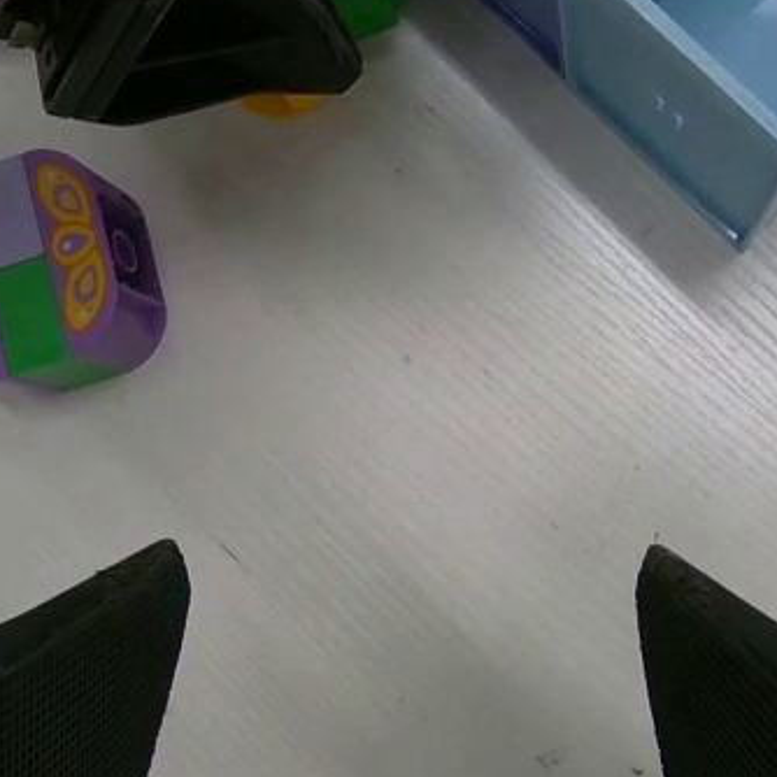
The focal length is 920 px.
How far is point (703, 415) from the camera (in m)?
0.263
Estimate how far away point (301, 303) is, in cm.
28.3
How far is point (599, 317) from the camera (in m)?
0.268
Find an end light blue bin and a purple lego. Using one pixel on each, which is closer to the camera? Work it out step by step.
End light blue bin: pixel (696, 89), depth ≈ 20.3 cm
Purple lego: pixel (40, 266), depth ≈ 26.3 cm
Comparison: 20.3 < 26.3
Answer: end light blue bin
